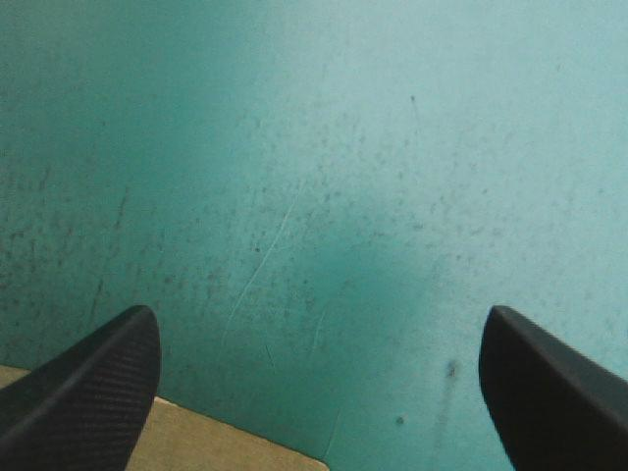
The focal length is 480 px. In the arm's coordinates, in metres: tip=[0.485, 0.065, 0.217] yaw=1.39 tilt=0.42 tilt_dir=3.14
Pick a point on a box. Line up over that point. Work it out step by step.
Box: at (147, 441)
Where the gripper would land: (334, 286)
Error right in the picture ≈ -0.098 m
Error up in the picture ≈ -0.084 m
Picture right, in the arm's axes = (cos(yaw), sin(yaw)) = (cos(1.39), sin(1.39)) = (0.180, 0.984)
Picture up, in the arm's axes = (-sin(yaw), cos(yaw)) = (-0.984, 0.180)
Move = error right × picture right + error up × picture up = -0.098 × (0.180, 0.984) + (-0.084) × (-0.984, 0.180) = (0.065, -0.112) m
New position = tip + move = (0.485, 0.065) + (0.065, -0.112) = (0.550, -0.047) m
Distance to move = √(0.065² + (-0.112)²) = 0.129 m
Already lined up (within 0.02 m)? 0.129 ≥ 0.02, so no
